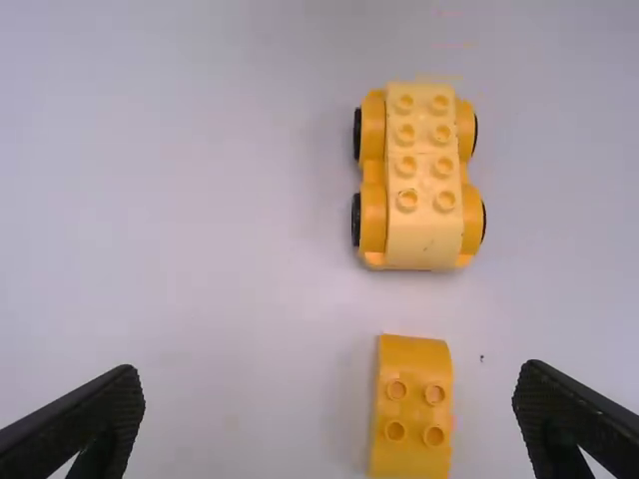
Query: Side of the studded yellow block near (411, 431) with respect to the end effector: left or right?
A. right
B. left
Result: A
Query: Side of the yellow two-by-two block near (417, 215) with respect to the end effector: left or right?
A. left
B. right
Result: B
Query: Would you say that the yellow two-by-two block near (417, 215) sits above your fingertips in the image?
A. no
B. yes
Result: B
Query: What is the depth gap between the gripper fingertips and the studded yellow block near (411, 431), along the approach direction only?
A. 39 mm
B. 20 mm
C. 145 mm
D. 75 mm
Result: A
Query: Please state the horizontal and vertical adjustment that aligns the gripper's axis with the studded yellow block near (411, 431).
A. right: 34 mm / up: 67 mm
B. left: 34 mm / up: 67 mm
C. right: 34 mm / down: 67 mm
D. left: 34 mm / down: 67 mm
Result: C
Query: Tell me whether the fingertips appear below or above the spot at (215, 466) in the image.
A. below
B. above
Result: B
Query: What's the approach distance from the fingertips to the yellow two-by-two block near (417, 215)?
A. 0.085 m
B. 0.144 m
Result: A
